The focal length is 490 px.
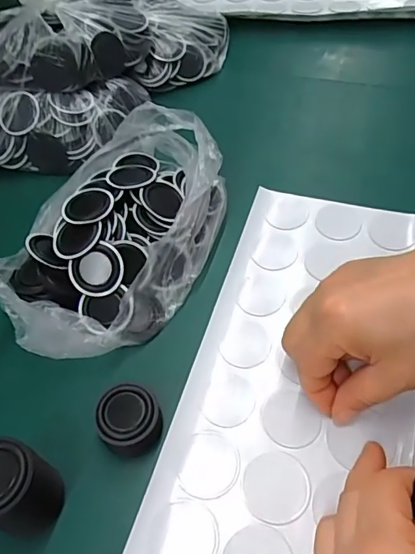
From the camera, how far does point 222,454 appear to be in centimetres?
29.9

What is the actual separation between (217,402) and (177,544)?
84 millimetres

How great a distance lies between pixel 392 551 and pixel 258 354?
148mm

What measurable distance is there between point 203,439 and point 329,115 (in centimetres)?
32.8

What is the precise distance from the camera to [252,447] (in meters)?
0.299

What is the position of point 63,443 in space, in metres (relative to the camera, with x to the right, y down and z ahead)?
(-0.090, 0.104, 0.309)

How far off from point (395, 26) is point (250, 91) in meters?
0.187

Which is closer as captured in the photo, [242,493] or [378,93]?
[242,493]

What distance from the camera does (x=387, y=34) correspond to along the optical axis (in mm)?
537

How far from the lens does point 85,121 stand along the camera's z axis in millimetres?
432

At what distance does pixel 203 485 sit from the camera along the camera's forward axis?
0.289m

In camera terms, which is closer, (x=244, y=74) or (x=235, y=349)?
(x=235, y=349)

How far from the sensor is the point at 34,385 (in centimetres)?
32.5

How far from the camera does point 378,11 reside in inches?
21.41

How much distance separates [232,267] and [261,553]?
0.189m

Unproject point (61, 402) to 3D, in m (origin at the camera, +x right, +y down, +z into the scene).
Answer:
(-0.096, 0.082, 0.322)

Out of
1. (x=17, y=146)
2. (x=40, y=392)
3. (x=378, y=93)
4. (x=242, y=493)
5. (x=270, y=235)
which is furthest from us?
(x=378, y=93)

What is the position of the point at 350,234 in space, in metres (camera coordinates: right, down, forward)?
(0.111, -0.033, 0.388)

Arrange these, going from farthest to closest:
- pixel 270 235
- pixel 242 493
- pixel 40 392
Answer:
pixel 270 235 > pixel 40 392 > pixel 242 493

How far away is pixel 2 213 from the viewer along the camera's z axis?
422 millimetres

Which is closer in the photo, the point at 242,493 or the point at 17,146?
the point at 242,493

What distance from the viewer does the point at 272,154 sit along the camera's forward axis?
0.454 meters

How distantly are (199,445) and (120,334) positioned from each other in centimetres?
8.9
